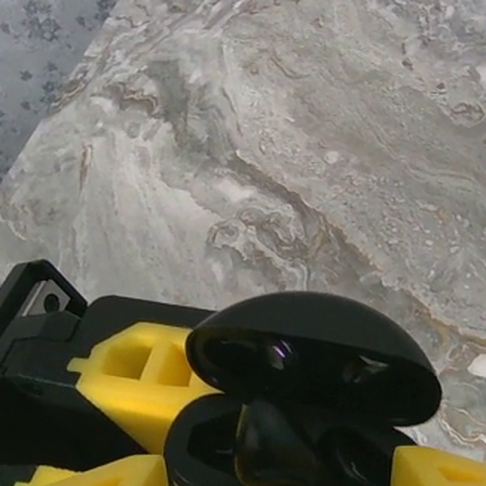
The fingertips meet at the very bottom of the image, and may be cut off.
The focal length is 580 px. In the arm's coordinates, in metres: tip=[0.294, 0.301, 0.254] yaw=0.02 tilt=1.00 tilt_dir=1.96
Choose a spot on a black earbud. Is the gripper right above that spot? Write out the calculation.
Black earbud: pixel (257, 443)
Where the gripper would land: (290, 479)
Error right in the picture ~ -0.006 m
Error up in the picture ~ 0.006 m
Picture right, in the arm's axes = (cos(yaw), sin(yaw)) = (cos(0.02), sin(0.02)) = (1.000, 0.020)
Picture up, in the arm's axes = (-sin(yaw), cos(yaw)) = (-0.020, 1.000)
Move = error right * picture right + error up * picture up = -0.006 * (1.000, 0.020) + 0.006 * (-0.020, 1.000) = (-0.006, 0.006) m
New position = tip + move = (0.294, 0.301) + (-0.006, 0.006) = (0.288, 0.307) m
Distance to move = sqrt((-0.006)**2 + 0.006**2) = 0.008 m
Lined up (within 0.02 m)? 0.008 < 0.02, so yes
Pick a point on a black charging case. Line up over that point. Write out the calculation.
Black charging case: pixel (300, 421)
Where the gripper would land: (290, 479)
Error right in the picture ~ -0.002 m
Error up in the picture ~ 0.011 m
Picture right, in the arm's axes = (cos(yaw), sin(yaw)) = (cos(0.02), sin(0.02)) = (1.000, 0.020)
Picture up, in the arm's axes = (-sin(yaw), cos(yaw)) = (-0.020, 1.000)
Move = error right * picture right + error up * picture up = -0.002 * (1.000, 0.020) + 0.011 * (-0.020, 1.000) = (-0.002, 0.011) m
New position = tip + move = (0.294, 0.301) + (-0.002, 0.011) = (0.292, 0.312) m
Distance to move = sqrt((-0.002)**2 + 0.011**2) = 0.011 m
Lined up already (within 0.02 m)? 0.011 < 0.02, so yes
